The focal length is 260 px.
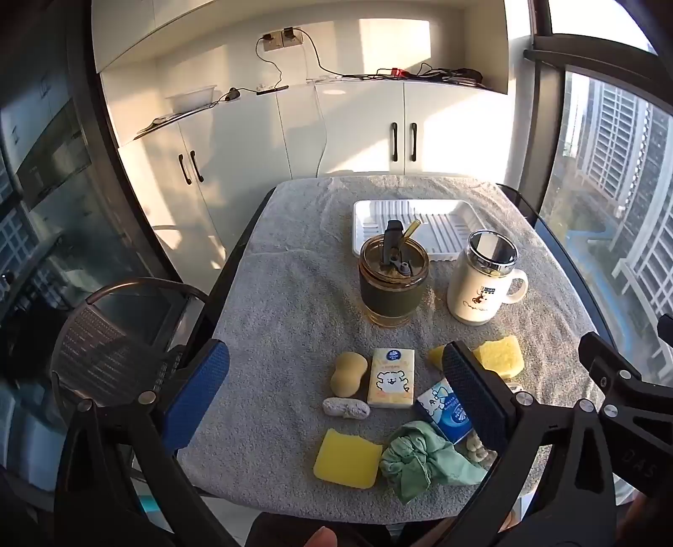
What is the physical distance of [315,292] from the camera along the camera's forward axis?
1.403ft

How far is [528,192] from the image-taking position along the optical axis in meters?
0.700

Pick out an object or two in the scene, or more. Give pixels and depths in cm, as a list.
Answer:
- peanut-shaped tan sponge (347, 373): 28.6 cm
- crumpled green cloth (417, 463): 19.0 cm
- flat yellow sponge (347, 460): 21.8 cm

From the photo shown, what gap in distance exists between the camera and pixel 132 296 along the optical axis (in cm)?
119.5

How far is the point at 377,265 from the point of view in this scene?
0.309 metres

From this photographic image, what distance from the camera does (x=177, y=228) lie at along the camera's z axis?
1.029 m

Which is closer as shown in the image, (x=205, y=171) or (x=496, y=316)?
(x=496, y=316)

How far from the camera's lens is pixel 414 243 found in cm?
33.0

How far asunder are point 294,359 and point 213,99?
105.5cm

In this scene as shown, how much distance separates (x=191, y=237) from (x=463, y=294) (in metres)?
1.129

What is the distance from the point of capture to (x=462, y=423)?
225mm

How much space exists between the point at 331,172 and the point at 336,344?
63.8 centimetres

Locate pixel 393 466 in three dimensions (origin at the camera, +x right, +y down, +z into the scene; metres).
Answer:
(0.059, 0.196, 0.200)

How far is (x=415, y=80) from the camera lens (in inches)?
23.78

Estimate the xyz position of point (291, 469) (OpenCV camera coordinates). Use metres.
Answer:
(-0.049, 0.229, 0.230)

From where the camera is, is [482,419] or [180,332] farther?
[180,332]

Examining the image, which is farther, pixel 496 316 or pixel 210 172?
pixel 210 172

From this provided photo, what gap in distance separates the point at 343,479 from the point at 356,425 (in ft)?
0.238
